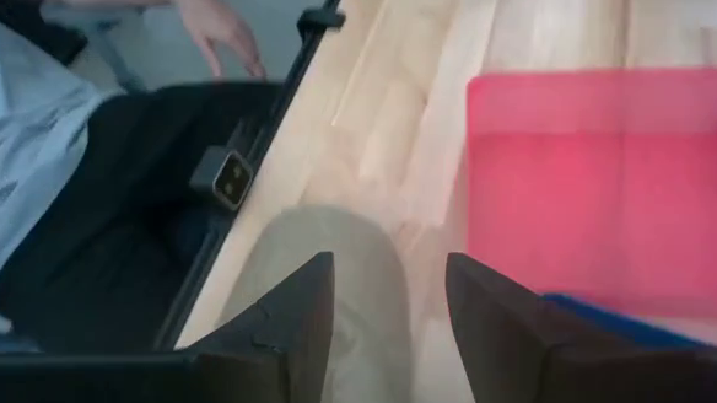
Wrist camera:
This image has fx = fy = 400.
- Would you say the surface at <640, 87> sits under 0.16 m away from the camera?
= No.
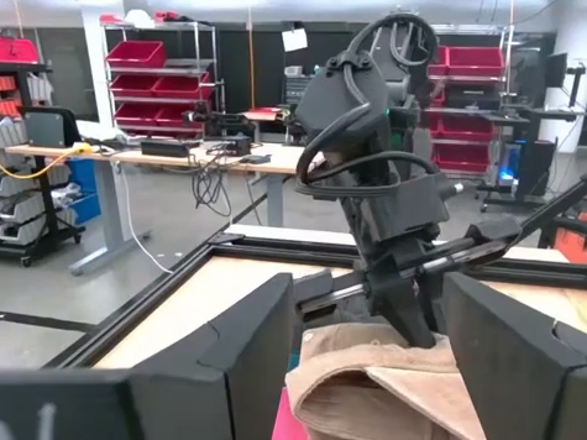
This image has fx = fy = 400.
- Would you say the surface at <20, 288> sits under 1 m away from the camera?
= No.
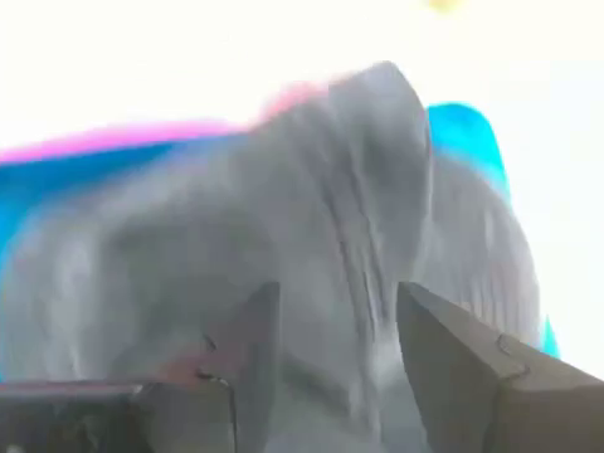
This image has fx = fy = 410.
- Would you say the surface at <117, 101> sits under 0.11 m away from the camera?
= No.
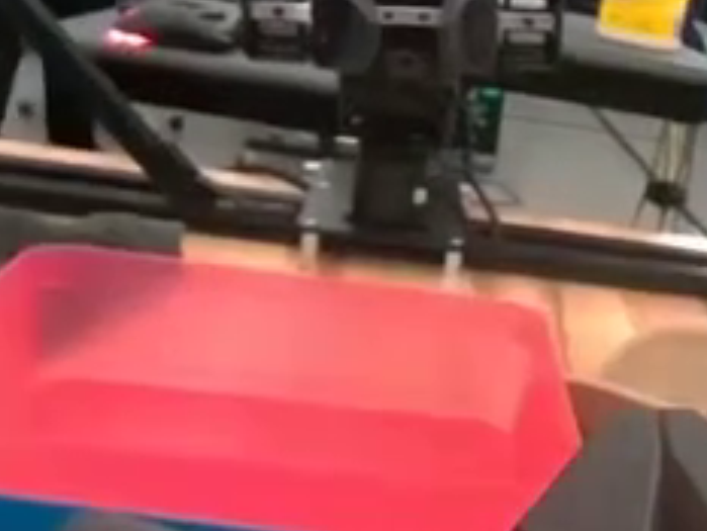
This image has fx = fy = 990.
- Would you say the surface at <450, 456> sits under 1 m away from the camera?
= Yes.
